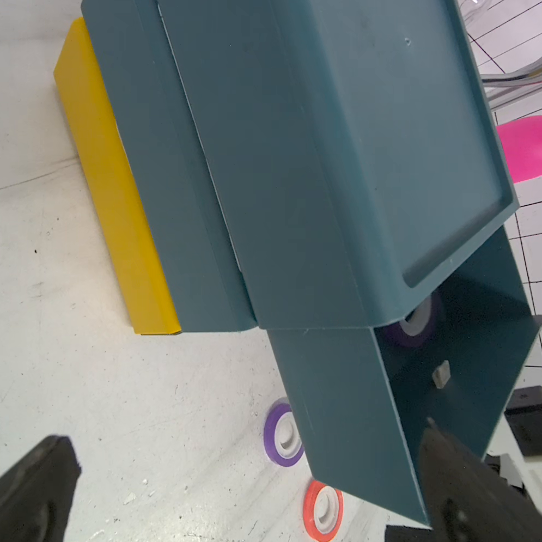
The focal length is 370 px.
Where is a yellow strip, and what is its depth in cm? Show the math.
Pixel: (78, 78)
Endpoints: (66, 39), (158, 333)
Span in pixels = √((158 - 66)² + (333 - 39)²) = 308 px
Actual span ≈ 19.6 cm
Distance from the camera = focal length × actual span / span in pixels = 370 × 19.6 / 308 = 23.5 cm
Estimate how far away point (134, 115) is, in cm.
20.7
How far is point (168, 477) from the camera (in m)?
0.29
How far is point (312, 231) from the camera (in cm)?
13.7
